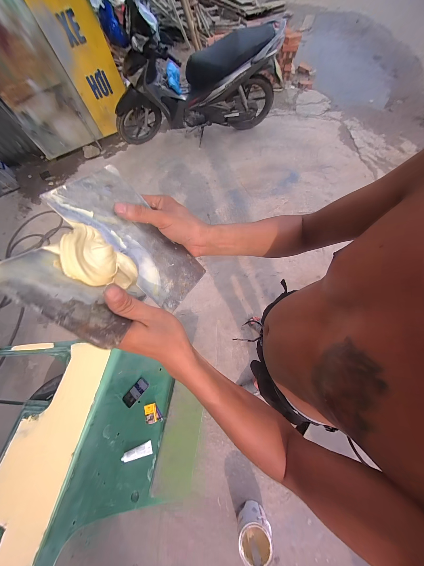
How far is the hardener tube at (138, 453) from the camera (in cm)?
92.6
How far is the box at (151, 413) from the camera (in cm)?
99.8
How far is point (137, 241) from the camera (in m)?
0.25
